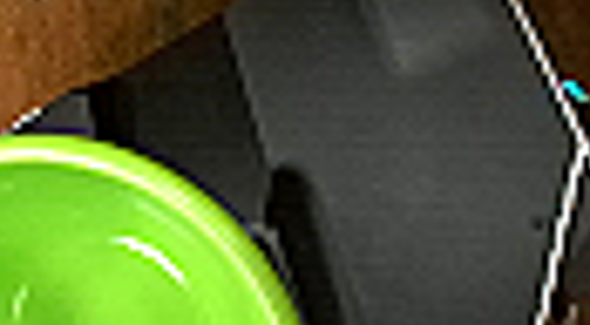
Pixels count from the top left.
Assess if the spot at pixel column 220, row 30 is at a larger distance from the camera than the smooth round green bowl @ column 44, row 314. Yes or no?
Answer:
Yes.
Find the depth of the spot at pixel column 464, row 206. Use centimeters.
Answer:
47.0cm.
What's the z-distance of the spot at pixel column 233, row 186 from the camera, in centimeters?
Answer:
57.9cm.
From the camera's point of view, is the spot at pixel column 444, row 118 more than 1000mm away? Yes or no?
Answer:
No.
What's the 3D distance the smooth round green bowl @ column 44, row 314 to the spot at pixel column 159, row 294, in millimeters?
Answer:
32mm.
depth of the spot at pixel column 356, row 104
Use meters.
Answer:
0.511m.
